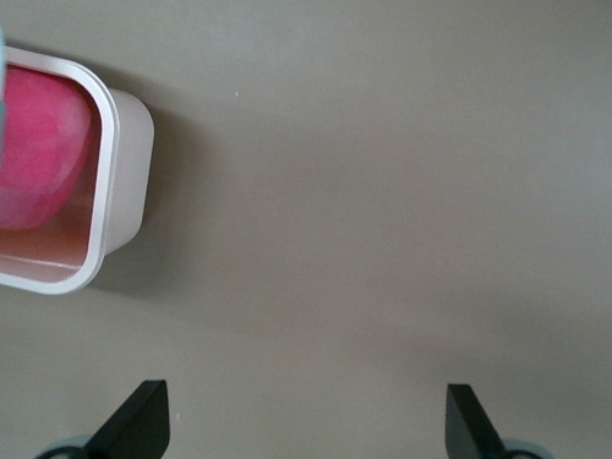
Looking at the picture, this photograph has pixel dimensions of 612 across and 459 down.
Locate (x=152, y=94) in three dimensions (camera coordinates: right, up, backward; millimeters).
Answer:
(-188, 166, -596)

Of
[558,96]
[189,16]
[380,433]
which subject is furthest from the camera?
[380,433]

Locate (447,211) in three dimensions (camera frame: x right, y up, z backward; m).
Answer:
(0.173, 0.022, -0.567)

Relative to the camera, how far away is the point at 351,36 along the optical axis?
54.6cm

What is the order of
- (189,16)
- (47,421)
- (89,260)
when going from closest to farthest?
(89,260), (189,16), (47,421)

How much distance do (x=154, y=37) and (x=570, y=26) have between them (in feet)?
1.60

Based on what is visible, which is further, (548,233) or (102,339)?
(102,339)

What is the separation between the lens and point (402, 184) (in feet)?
1.87

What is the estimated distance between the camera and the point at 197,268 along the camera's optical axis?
0.63m

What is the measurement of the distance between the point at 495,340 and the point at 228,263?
0.36 meters

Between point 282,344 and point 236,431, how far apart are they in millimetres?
149

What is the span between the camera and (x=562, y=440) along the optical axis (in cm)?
59.8

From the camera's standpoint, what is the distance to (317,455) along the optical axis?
0.66 metres

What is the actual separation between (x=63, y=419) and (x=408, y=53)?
2.265ft

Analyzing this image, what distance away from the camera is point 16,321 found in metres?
0.69

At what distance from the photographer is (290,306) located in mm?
622

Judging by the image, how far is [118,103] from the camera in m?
0.49

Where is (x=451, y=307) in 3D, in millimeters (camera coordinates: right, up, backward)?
(184, -99, -589)

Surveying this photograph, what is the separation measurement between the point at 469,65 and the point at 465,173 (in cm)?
12.5

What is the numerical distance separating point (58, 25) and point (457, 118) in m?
0.50

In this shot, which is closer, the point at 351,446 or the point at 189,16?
the point at 189,16

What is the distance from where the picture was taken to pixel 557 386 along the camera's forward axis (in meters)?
0.59

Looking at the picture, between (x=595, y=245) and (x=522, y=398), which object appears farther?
(x=522, y=398)
